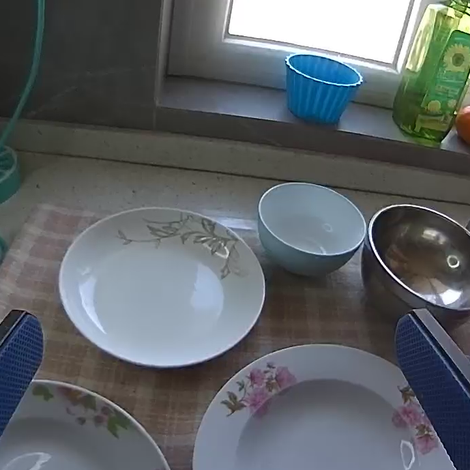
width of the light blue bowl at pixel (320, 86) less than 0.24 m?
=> yes
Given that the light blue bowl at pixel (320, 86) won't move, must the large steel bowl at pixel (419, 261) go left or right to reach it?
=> left
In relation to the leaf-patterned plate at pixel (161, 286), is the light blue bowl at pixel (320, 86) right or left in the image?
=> right
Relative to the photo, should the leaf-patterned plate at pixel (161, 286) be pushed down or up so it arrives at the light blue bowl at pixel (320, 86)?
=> up
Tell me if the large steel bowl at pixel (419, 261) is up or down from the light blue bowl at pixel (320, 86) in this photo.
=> down
